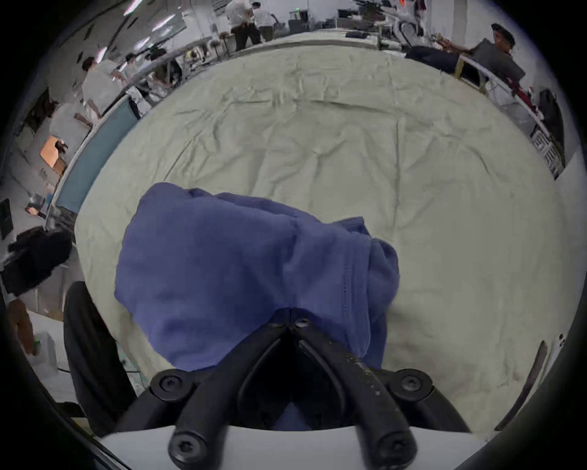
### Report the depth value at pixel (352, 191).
6.0 inches

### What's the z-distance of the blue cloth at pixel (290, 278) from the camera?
3.8 inches

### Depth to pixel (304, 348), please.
2.7 inches

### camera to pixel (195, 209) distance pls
4.0 inches

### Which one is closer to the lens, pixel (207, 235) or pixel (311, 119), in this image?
pixel (207, 235)

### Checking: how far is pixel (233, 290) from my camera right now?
3.6 inches

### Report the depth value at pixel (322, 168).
6.6 inches

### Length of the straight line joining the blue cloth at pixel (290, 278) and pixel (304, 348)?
1.6 inches

